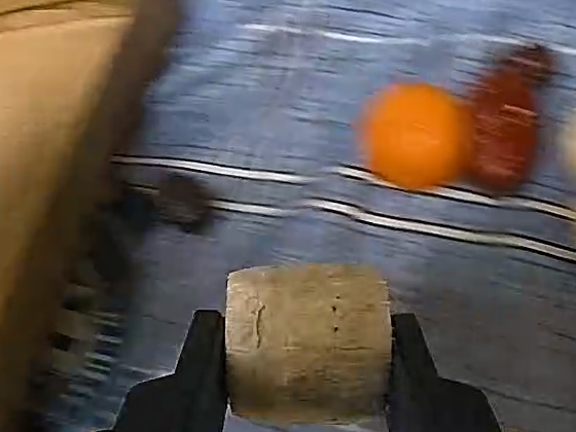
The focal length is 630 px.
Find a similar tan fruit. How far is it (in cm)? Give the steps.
Position in the image: (308, 345)
Edges: (224, 344), (392, 344)
Span in the image = 392 - 224 = 168 px
Physical span ≈ 3.0 cm
Depth = focal length · physical span / span in the image = 630 · 3.0 / 168 = 11.2 cm
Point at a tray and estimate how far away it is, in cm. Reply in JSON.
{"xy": [19, 115], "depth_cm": 30.5}
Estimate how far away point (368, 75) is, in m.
0.253
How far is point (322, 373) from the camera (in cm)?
10.6
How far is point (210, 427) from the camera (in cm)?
9.0
